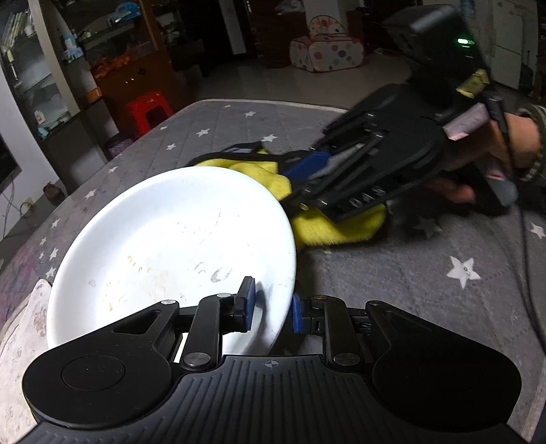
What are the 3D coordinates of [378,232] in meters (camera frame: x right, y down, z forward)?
(0.087, 0.006, 0.196)

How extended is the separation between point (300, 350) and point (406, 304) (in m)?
0.078

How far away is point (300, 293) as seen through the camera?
0.174 metres

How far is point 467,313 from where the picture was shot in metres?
0.131

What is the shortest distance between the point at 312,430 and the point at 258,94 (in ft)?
9.210

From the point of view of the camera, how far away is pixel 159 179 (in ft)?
0.760

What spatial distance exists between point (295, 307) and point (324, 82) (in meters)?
2.868

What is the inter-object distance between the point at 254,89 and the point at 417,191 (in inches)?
111.95

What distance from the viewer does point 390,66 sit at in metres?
2.680

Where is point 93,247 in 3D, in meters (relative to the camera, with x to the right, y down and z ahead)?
(-0.174, 0.023, 0.204)

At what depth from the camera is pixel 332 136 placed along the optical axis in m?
0.205

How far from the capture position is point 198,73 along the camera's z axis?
3.497m

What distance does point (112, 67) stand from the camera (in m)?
1.586

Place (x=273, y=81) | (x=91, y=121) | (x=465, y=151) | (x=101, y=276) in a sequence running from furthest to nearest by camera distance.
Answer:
1. (x=273, y=81)
2. (x=91, y=121)
3. (x=101, y=276)
4. (x=465, y=151)

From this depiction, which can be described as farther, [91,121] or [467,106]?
[91,121]

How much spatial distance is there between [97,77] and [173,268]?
223.1 centimetres

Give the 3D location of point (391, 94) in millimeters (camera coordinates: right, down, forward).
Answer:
(93, -101, 165)

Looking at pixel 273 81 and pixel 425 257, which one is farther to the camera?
pixel 273 81

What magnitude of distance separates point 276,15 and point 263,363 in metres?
4.148

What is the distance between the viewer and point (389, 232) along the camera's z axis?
0.193 m

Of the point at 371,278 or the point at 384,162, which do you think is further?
the point at 371,278

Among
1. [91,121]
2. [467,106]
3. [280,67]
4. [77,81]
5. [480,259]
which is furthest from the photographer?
[280,67]

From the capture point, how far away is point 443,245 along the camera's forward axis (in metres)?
0.172
